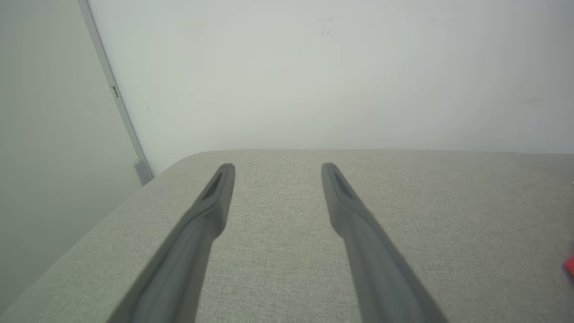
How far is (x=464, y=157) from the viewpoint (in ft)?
1.387

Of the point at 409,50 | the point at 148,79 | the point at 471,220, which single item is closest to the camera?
the point at 471,220

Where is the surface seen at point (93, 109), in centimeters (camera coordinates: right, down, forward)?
(-62.3, -14.6, 67.5)

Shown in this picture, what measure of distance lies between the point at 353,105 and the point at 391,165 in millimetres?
284

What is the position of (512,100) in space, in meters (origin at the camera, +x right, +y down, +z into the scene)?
(0.608, -0.148, 0.561)

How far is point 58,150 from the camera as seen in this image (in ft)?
1.914

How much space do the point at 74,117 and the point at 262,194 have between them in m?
0.670

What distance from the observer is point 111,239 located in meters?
0.313

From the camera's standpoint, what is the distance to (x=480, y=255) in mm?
227

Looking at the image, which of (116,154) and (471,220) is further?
(116,154)

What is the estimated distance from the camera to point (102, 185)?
0.719 m

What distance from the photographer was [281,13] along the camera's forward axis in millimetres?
573

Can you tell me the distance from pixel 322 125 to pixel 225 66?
0.347 m

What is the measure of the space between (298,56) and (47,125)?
2.323 ft

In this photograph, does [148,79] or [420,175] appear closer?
[420,175]

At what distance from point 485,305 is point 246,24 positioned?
712mm

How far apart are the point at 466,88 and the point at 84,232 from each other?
1197mm

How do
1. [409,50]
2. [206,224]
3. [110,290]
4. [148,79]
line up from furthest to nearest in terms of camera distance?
[148,79] > [409,50] > [110,290] > [206,224]

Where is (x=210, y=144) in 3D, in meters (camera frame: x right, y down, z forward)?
(-0.282, -0.040, 0.799)

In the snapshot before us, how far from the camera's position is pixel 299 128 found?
706 millimetres

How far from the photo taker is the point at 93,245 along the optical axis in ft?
1.018

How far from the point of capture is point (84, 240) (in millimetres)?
329
